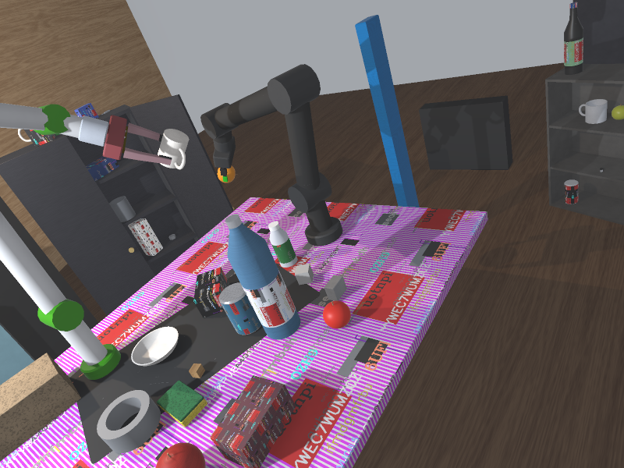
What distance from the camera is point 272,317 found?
3.162 ft

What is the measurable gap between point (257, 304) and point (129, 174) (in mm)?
1643

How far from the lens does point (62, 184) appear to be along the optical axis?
1.955m

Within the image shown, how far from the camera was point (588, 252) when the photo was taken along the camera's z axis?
205.1cm

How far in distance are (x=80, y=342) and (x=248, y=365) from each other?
1.397 ft

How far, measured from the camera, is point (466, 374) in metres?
1.717

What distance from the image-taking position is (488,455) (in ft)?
4.724

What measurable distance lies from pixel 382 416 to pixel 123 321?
1.026m

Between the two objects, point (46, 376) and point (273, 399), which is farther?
point (46, 376)

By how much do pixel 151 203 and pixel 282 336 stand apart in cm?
154.9

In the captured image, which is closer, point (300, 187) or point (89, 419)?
point (89, 419)

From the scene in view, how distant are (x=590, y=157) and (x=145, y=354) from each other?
2.313m

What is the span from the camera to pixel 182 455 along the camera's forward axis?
2.400 feet

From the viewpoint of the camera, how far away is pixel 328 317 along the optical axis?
3.092 feet

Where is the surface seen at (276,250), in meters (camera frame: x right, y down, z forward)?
(-0.100, 0.047, 1.212)

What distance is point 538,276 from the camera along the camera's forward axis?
2.022m

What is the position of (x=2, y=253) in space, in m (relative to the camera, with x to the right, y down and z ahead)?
(-0.649, 0.042, 0.907)

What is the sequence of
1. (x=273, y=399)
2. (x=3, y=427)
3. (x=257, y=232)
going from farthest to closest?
(x=257, y=232), (x=3, y=427), (x=273, y=399)

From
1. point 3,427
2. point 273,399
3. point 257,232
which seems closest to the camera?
point 273,399

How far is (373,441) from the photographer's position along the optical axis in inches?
63.19

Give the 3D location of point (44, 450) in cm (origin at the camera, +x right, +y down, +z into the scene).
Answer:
(-58.3, 47.1, 94.1)

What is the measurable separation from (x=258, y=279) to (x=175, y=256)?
178.2 cm

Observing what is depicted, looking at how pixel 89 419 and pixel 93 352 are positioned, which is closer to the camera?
pixel 89 419
